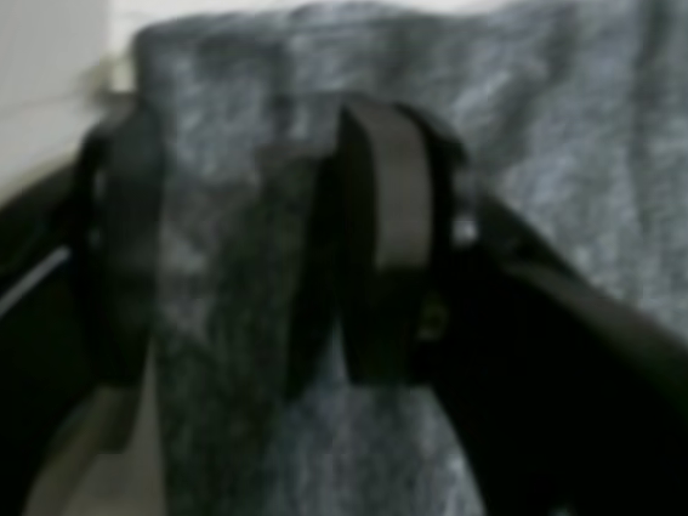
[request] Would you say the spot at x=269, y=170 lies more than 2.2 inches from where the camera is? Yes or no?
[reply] Yes
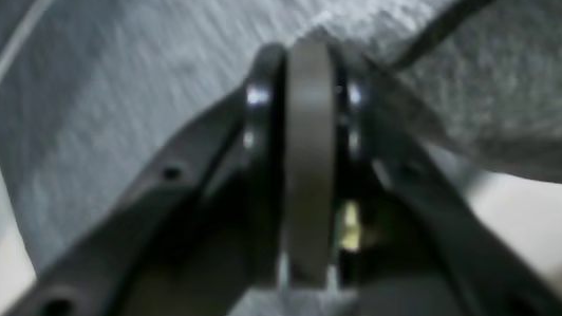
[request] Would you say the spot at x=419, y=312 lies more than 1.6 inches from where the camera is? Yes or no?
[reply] Yes
